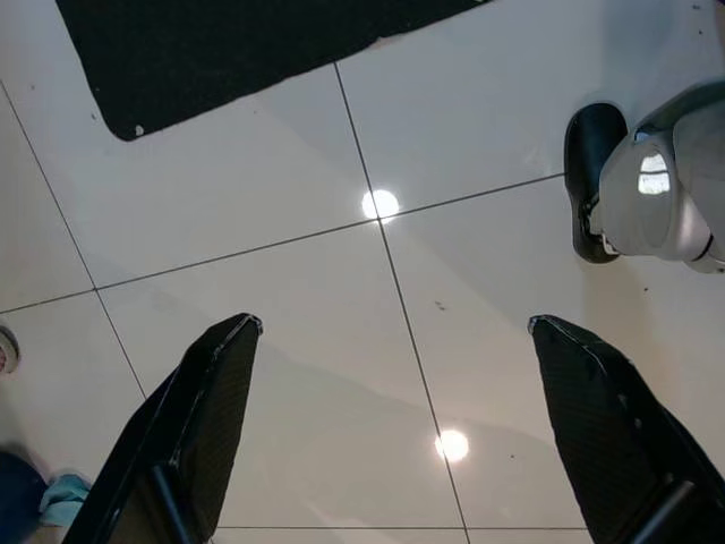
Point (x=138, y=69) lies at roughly 683 mm from the camera.
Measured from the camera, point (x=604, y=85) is 543 mm away.
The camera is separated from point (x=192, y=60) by 657 mm.
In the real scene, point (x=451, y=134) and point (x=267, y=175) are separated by 272 mm, point to point.
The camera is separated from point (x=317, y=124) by 643 mm.
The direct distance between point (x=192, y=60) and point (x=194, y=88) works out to 38 mm.
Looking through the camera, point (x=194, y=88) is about 670 mm away.
